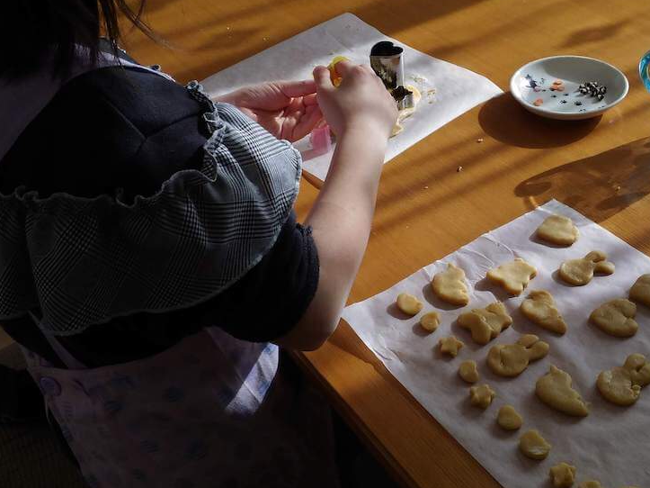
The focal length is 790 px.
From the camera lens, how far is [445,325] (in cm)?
76

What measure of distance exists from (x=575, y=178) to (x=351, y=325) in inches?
13.1

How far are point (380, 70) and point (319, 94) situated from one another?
0.13 m

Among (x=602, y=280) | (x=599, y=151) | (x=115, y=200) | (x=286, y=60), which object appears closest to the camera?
(x=115, y=200)

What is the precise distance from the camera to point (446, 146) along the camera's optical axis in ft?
3.20

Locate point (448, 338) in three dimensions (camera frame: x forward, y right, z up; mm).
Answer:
(734, 115, -89)

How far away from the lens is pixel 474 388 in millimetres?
684

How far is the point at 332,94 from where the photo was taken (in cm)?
93

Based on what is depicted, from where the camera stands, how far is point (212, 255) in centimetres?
64

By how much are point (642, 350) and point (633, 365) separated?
3 cm

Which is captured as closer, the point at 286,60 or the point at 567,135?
the point at 567,135

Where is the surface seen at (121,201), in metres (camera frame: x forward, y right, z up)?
(0.62, -0.15, 0.03)

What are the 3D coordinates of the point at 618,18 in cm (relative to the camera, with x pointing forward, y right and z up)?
(116, 45, 34)

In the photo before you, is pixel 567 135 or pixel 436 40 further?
pixel 436 40

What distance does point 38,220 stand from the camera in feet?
2.06

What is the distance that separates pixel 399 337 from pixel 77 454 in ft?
1.27

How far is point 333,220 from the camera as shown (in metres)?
0.78

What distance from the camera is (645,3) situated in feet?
3.87

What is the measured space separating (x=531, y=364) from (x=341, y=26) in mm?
716

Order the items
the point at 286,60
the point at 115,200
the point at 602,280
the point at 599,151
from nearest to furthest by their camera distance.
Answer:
the point at 115,200 < the point at 602,280 < the point at 599,151 < the point at 286,60

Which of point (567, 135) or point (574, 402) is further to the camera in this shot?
point (567, 135)

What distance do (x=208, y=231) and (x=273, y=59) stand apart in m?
0.60

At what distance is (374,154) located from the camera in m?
0.86
